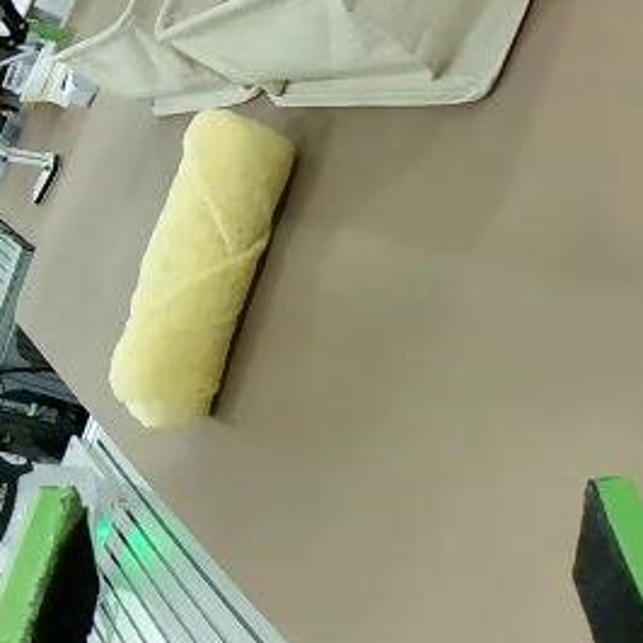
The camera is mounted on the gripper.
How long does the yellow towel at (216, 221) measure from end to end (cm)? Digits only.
22.1
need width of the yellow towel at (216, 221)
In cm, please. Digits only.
7.6
